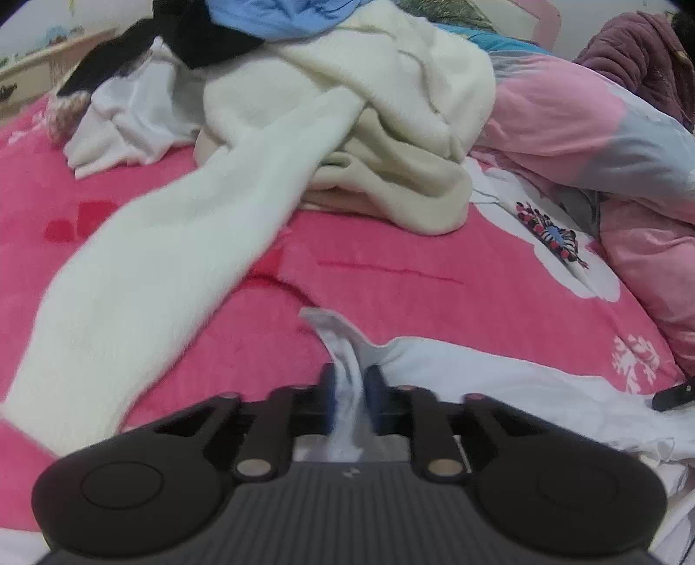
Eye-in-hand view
How far from the camera would you say the point at (227,130) is (centimeters)? Digits only.
22.7
How far from the camera would you say the point at (219,344) is (centimeters)? Digits only.
15.5
How far from the camera would you say the point at (378,29) is (centimeters)? Digits only.
23.0
How far from the camera would you say the point at (297,208) is (centimeters)? Digits only.
23.0
How far from the camera would you say the point at (372,376) is (centimeters)? Digits only.
12.3
How far from the camera would you say the point at (562,355) is (centimeters)? Digits only.
20.7
Distance of the point at (117,215) from camera < 12cm? (yes/no)
No.
Give the 3D distance separating the point at (117,215) and the point at (562,355). Give it in centimeters. Digits only.
33.7
